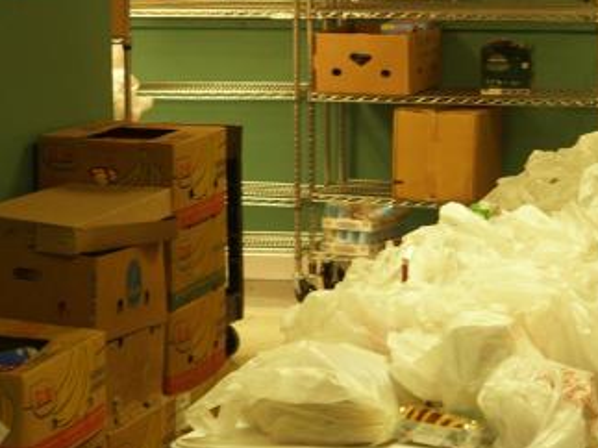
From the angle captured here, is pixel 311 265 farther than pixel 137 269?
Yes

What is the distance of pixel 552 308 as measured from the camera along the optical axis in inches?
122

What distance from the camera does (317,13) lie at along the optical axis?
777 centimetres

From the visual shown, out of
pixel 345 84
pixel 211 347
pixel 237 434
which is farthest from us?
pixel 345 84

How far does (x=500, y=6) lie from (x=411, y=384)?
4804mm

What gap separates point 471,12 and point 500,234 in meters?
4.22

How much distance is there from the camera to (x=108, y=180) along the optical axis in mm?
5363

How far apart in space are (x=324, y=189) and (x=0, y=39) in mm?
2910

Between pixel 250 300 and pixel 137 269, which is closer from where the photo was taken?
pixel 137 269

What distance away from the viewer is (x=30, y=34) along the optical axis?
5.39 meters

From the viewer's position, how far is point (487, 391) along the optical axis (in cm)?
292

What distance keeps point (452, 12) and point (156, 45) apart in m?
1.41

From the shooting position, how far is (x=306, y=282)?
7.48m

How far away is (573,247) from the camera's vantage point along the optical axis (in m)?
3.47

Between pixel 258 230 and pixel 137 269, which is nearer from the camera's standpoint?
pixel 137 269

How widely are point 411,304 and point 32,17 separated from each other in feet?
8.16

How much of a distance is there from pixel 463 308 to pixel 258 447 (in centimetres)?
42

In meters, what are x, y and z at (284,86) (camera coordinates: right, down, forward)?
(-0.06, -0.60, 8.09)

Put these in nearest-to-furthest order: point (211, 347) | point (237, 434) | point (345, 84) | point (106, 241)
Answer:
point (237, 434)
point (106, 241)
point (211, 347)
point (345, 84)

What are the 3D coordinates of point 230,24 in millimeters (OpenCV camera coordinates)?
(-300, -874, 8170)

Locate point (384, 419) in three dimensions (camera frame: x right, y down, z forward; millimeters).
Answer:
(137, 311, 2981)

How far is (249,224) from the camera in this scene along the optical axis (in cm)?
837

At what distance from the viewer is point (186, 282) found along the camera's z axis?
5526 millimetres
